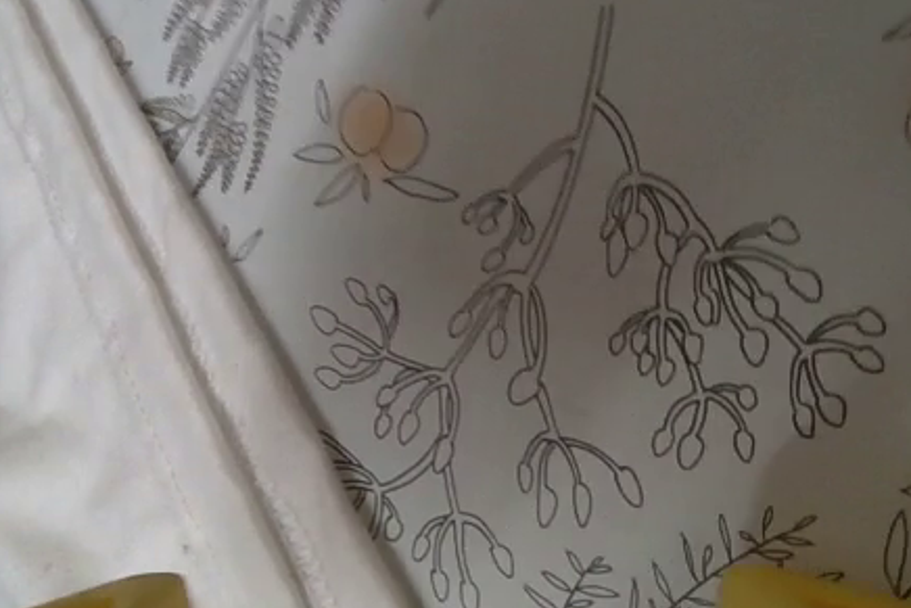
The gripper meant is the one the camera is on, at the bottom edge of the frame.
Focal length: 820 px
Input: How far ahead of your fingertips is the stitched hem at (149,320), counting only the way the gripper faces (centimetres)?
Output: I'd say 7.4 centimetres.
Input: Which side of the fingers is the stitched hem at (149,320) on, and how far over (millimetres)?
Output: That's 59 millimetres to the left.
